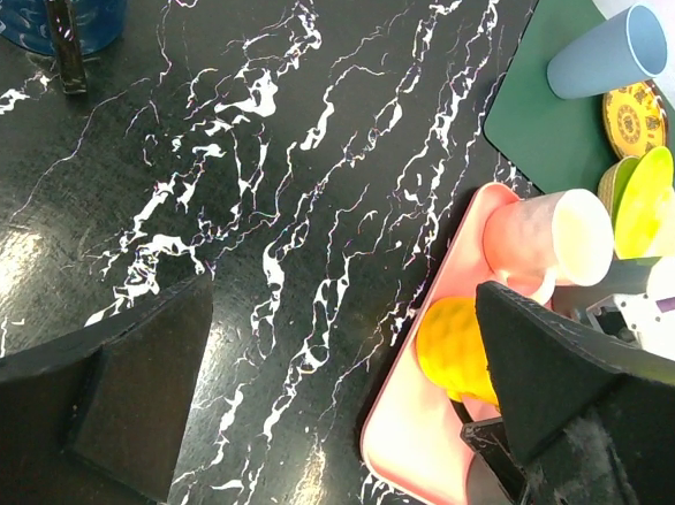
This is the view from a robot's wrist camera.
Input: Moving from the dark blue mug at column 58, row 4 to the yellow mug at column 449, row 346, does the horizontal pixel coordinate increase?
Output: yes
Input: Which image half, right or left, should the arm drop a lid in so it is on the other side from the dark blue mug at column 58, row 4?
Output: right
Input: Which sideways error, right or left from the camera's view, does the yellow mug at column 449, row 346 have when the gripper is the reference?
Output: right
